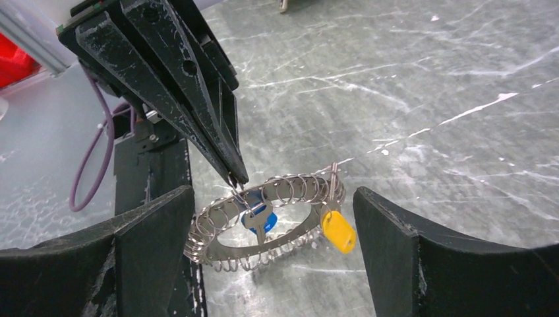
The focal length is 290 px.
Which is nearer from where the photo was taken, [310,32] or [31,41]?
[310,32]

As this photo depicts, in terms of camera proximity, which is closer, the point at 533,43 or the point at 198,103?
the point at 198,103

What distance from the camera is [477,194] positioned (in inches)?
11.81

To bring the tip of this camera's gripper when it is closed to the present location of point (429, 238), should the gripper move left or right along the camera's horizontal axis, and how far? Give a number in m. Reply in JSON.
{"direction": "right", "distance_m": 0.045}

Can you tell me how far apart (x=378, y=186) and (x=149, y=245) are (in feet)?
0.923

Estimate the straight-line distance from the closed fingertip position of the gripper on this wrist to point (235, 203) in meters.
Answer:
0.054

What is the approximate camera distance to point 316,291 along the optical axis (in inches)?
11.47

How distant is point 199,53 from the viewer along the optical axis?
0.195 metres

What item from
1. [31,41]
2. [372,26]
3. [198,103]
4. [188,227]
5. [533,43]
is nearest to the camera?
[188,227]

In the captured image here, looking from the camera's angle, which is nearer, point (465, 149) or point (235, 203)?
point (235, 203)

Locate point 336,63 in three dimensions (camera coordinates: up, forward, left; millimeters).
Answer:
(149, 453, -82)

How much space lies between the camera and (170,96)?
172 mm

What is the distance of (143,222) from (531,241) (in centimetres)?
33.4

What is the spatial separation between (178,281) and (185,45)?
0.277 metres

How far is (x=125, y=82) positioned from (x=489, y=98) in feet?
1.306

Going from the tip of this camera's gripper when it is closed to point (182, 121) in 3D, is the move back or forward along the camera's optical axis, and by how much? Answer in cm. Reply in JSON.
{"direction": "forward", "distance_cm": 2.9}

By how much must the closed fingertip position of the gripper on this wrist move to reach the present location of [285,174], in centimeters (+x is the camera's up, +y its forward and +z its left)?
(-0.3, 22.8, -0.6)

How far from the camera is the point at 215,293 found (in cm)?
31.6

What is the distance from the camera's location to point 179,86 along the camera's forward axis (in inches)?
6.78

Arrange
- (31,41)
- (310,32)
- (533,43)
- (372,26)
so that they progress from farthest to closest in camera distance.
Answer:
(31,41), (310,32), (372,26), (533,43)

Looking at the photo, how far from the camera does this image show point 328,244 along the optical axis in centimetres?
31.2

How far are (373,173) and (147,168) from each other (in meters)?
0.327

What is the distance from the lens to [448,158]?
328mm

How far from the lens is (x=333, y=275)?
0.295 m

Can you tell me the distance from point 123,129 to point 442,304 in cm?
54.1

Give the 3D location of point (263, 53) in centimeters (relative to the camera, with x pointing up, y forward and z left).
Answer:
(18.4, 51.1, 3.8)

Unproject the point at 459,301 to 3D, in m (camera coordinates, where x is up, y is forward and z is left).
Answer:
(-0.030, 0.060, -0.037)
